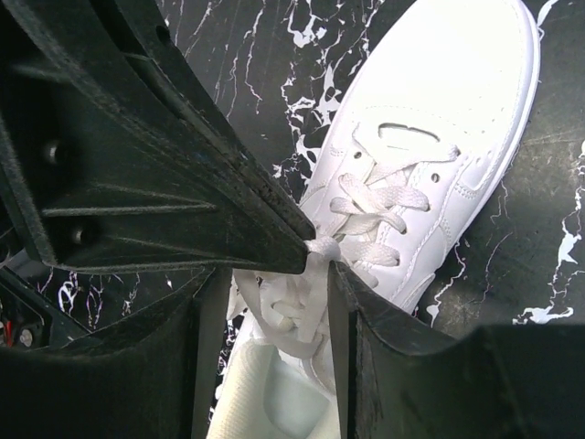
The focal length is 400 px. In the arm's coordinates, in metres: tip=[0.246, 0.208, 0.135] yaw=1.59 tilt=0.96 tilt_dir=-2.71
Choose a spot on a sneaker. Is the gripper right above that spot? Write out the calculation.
Sneaker: pixel (423, 137)
Going straight down, the gripper lands at: (276, 270)
Offset right in the image: about 0.043 m
Offset up in the image: about 0.053 m
Image right, in the arm's axes = (cos(yaw), sin(yaw)) = (cos(1.59), sin(1.59)) = (-0.019, 1.000)
Image up, in the arm's axes = (-sin(yaw), cos(yaw)) = (-1.000, -0.019)
Move = offset right * image right + offset up * image up = 0.043 * (-0.019, 1.000) + 0.053 * (-1.000, -0.019) = (-0.054, 0.042) m
New position = tip + move = (0.246, 0.208) + (-0.054, 0.042) = (0.192, 0.250) m
Length of the move = sqrt((-0.054)^2 + 0.042^2) = 0.068 m
Lined up (within 0.02 m)? 0.068 >= 0.02, so no
